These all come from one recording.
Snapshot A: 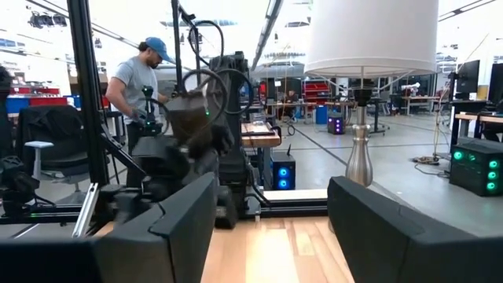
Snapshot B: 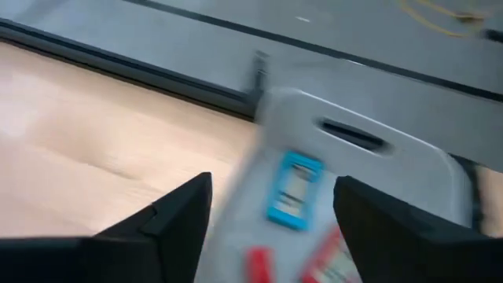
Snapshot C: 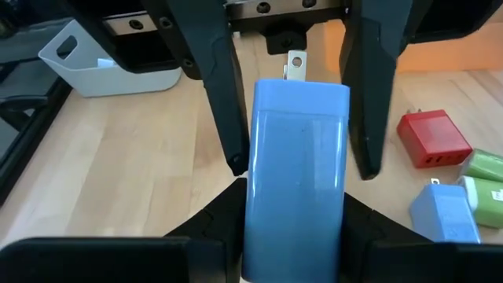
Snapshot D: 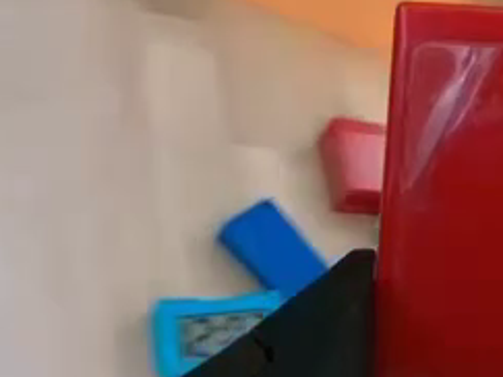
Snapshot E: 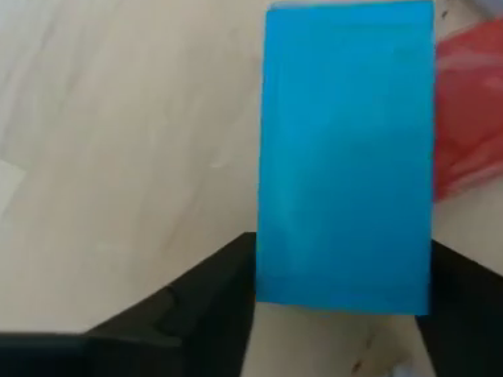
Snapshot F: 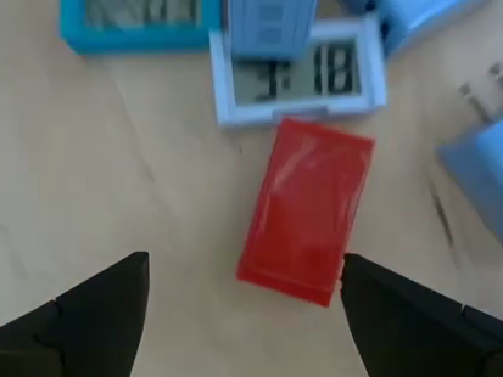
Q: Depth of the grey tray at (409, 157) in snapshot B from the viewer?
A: 0.6 feet
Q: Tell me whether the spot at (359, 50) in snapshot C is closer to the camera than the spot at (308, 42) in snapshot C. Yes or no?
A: Yes
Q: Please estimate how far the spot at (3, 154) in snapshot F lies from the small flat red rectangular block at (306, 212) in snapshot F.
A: 0.4 feet
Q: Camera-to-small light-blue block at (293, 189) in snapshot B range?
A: 0.7 feet
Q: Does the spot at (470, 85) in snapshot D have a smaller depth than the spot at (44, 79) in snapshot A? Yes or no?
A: Yes
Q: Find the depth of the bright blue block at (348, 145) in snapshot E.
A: 0.3 feet
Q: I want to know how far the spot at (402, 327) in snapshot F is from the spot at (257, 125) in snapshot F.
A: 0.3 feet
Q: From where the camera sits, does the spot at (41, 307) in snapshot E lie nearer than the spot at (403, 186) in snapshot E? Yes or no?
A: No
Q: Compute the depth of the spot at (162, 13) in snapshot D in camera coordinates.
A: 1.5 feet
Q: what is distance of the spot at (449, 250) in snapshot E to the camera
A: 0.3 feet
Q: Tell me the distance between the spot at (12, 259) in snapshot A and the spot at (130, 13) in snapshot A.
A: 18.8 feet
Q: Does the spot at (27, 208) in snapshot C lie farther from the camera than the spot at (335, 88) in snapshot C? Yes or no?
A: Yes
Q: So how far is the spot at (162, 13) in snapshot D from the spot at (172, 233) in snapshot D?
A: 0.5 feet
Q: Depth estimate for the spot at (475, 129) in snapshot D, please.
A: 0.3 feet
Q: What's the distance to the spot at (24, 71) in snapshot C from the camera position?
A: 7.5 feet
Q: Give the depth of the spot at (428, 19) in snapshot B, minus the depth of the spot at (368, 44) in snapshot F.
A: 4.8 feet
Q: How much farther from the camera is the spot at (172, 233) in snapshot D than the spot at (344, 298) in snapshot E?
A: 0.9 feet
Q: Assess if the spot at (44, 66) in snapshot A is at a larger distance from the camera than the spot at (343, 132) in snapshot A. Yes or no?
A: No
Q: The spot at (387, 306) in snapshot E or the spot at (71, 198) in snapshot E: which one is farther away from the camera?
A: The spot at (71, 198) in snapshot E
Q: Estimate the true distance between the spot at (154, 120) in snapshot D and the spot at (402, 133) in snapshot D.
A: 1.1 feet
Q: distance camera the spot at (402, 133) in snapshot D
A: 0.3 feet
